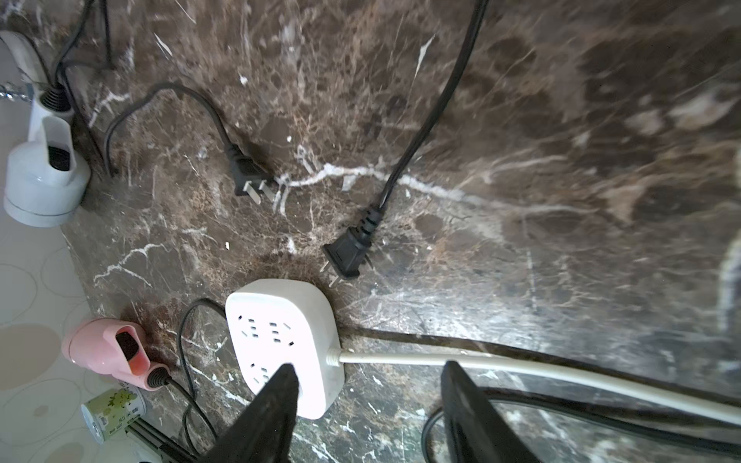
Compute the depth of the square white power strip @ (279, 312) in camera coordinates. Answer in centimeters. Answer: 18.7 cm.
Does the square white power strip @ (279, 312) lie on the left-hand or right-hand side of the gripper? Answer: Left.
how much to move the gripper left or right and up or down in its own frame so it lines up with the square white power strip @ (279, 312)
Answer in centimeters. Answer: Left 6.6 cm; down 4.5 cm.
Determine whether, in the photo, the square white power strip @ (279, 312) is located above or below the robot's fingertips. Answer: Above.
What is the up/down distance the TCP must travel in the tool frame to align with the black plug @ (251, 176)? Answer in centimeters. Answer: Up 3.8 cm.
